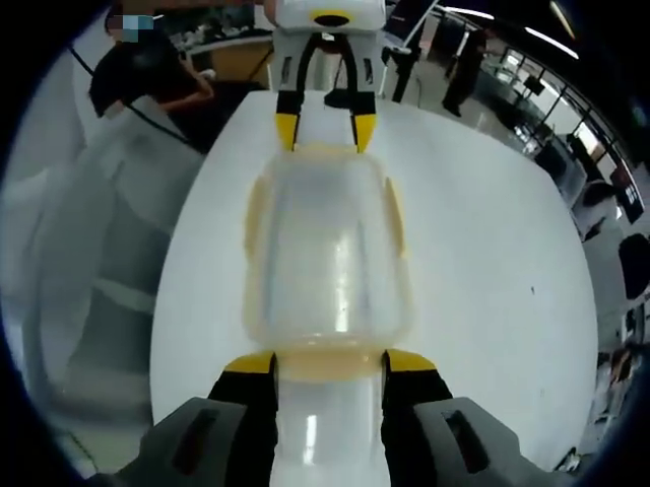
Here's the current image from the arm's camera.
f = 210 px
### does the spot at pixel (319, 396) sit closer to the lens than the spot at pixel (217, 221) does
yes

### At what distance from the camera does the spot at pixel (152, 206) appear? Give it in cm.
~24.5cm

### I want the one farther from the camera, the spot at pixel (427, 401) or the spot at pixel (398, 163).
the spot at pixel (398, 163)

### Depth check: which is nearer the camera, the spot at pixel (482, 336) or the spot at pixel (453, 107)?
the spot at pixel (482, 336)

